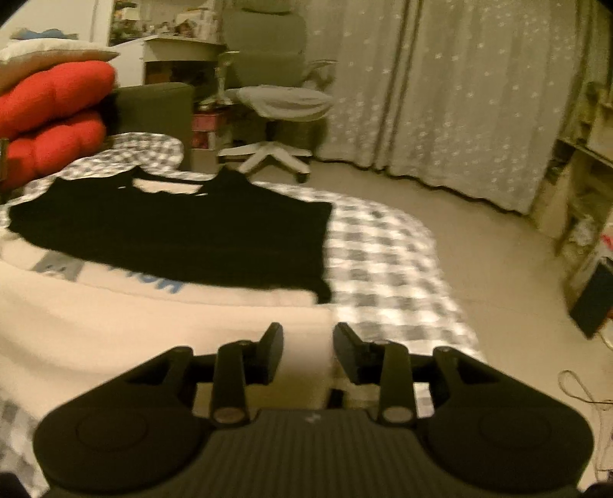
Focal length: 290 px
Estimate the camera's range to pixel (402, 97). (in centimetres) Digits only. 146.4
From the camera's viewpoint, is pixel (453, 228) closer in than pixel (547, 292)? no
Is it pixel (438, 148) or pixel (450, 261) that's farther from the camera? pixel (438, 148)
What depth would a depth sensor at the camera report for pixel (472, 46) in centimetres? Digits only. 115.8
